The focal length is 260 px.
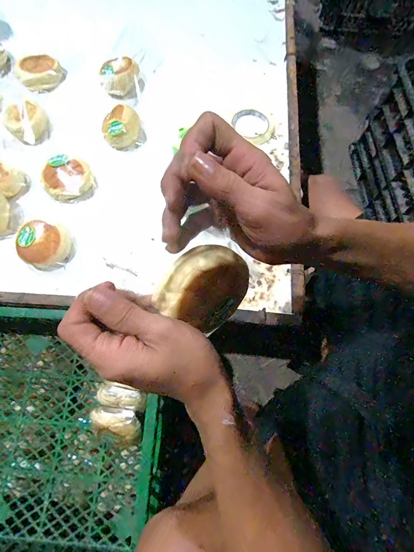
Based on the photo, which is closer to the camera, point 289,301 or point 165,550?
point 165,550

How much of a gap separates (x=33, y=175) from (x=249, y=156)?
1.813 ft

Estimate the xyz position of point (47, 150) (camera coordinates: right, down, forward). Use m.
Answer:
(-0.343, -0.269, 0.569)

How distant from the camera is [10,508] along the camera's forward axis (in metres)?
0.500

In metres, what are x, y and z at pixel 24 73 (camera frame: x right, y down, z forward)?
(-0.422, -0.470, 0.613)

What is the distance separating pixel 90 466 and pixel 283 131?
80.2 cm

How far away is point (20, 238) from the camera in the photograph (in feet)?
1.562

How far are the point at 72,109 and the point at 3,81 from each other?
198 mm

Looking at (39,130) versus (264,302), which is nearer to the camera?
(264,302)

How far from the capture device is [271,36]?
68.4 centimetres

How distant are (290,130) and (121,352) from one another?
0.581m

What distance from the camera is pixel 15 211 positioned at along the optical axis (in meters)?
0.534

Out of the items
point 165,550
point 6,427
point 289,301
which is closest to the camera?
point 165,550

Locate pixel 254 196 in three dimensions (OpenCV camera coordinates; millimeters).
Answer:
(32, -54, 180)

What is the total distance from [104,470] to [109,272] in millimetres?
396

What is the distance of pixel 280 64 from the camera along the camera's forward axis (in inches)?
25.28

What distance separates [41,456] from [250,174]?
66.5 cm

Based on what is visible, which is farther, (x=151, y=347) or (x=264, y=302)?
(x=264, y=302)

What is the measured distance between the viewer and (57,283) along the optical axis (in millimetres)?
484

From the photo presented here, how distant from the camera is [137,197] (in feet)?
1.747

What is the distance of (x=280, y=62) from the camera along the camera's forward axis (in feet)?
2.109

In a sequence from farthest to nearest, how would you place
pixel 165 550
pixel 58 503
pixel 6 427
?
pixel 6 427, pixel 58 503, pixel 165 550

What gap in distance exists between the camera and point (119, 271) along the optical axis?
1.607 feet
